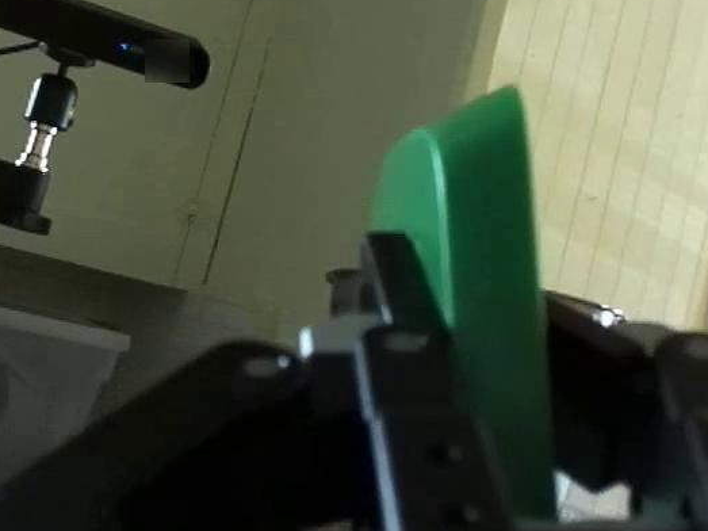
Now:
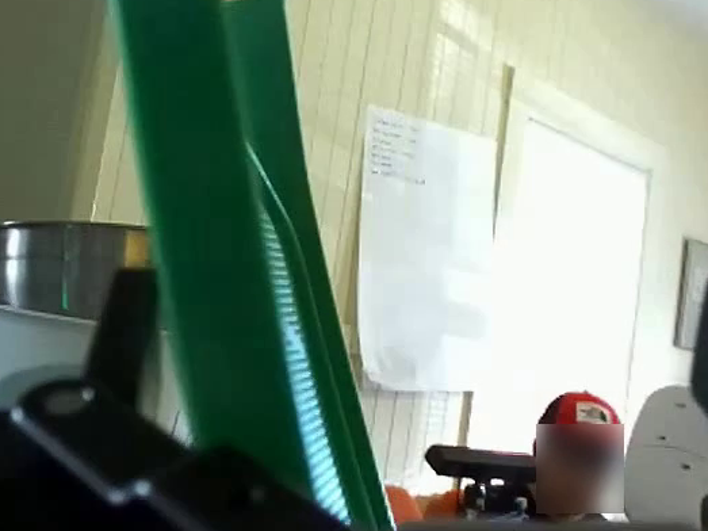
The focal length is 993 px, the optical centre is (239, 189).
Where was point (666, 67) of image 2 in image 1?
out of view
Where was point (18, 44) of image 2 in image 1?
[374, 84]
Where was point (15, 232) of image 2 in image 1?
hidden
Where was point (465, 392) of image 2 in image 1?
out of view
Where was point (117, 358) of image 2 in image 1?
on the gripper
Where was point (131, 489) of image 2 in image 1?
on the gripper
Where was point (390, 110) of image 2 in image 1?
out of view
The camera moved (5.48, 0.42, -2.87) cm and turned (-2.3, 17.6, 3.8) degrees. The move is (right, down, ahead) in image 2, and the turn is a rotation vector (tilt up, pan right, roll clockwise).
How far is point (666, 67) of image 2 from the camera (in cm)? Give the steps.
Match in image 1: out of view, so can't triangulate
Depth by eye ≈ 399.6 cm
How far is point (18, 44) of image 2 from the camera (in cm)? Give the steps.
Match in image 1: (374, 84)
Lens distortion: small
Corrected for the turn = (374, 84) rotated by (2.3, -17.6, -3.8) degrees = (58, 44)
Parallax in x = 58 − 18 = 40 px
Pixels from centre = 58 − 239 = -181 px
Depth = (focal length × move right − pixels from centre × move ahead) ÷ parallax = (993 × 5.48 − (-181) × (-2.87)) ÷ 40 = (5441.64 − 519.47) ÷ 40 = 4922.17 ÷ 40 = 123.1 cm
